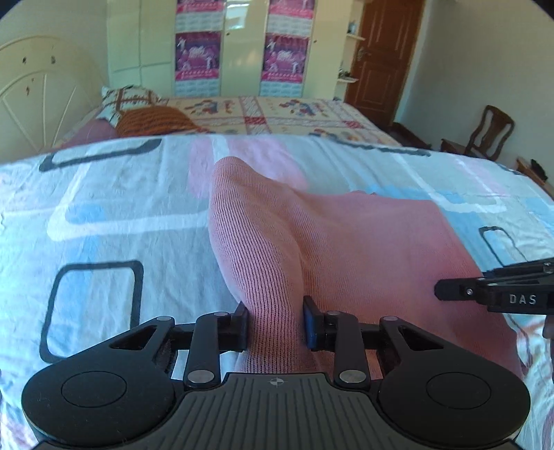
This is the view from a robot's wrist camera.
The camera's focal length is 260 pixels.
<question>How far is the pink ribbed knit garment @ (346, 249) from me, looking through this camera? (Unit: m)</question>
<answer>0.20 m</answer>
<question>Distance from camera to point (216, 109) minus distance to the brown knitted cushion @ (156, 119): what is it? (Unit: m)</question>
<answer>0.36 m</answer>
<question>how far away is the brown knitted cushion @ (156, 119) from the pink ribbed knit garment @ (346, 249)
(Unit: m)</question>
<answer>1.17 m</answer>
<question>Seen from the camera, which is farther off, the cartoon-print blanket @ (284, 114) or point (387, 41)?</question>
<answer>point (387, 41)</answer>
